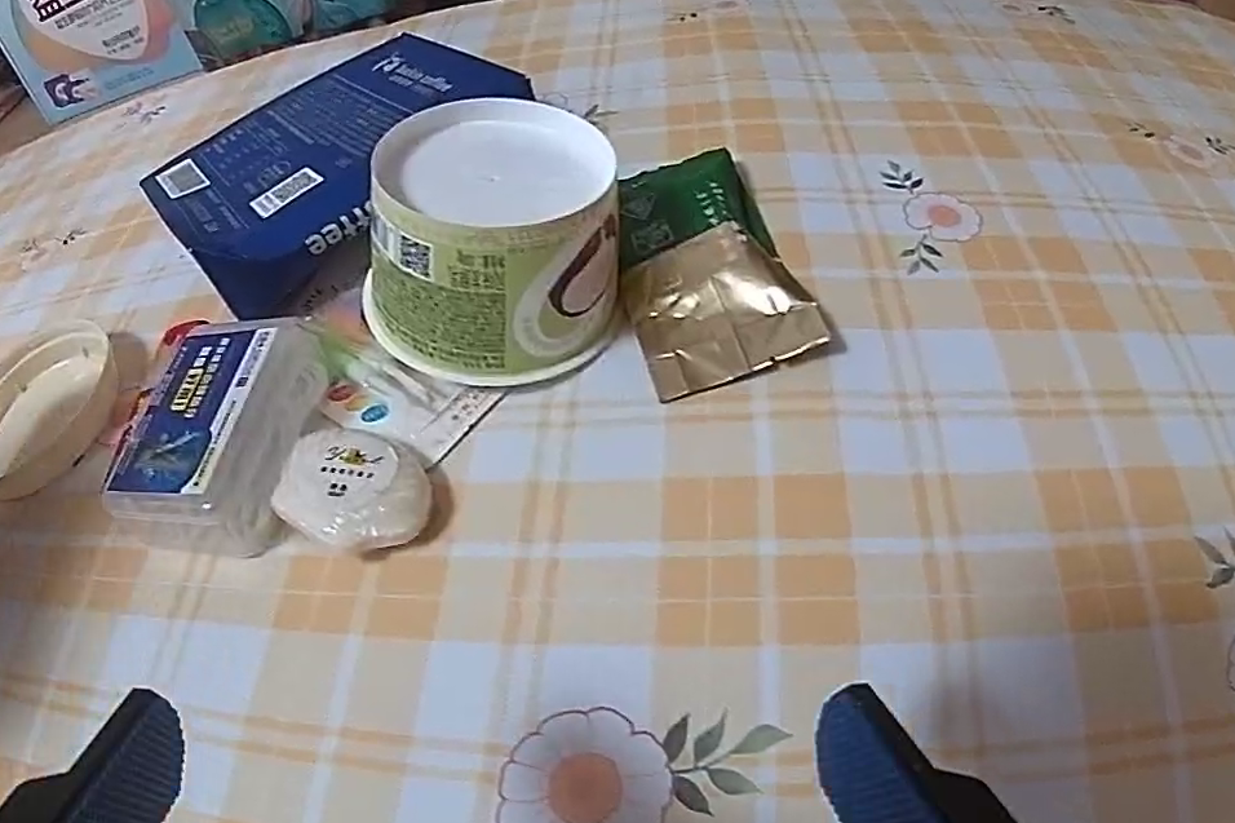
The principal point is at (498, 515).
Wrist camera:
camera frame is x right, y down, z forward. where is the green paper cup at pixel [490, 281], in mm? (-4, -53, 211)
